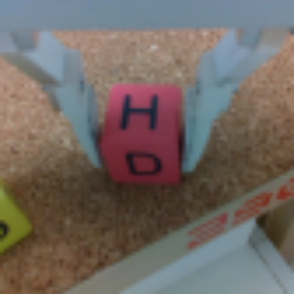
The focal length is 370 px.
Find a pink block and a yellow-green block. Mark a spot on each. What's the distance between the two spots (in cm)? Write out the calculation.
Pink block: at (141, 141), depth ≈ 16.5 cm
Yellow-green block: at (15, 225), depth ≈ 16.7 cm
Difference in the image plane ≈ 6.8 cm
Depth difference = 16.7 - 16.5 = 0.2 cm
Total distance = √(difference in the image plane² + depth difference²) = √(6.8² + 0.2²) = 6.8 cm
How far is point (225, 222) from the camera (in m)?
0.197
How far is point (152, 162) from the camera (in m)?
0.178
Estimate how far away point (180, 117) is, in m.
0.181
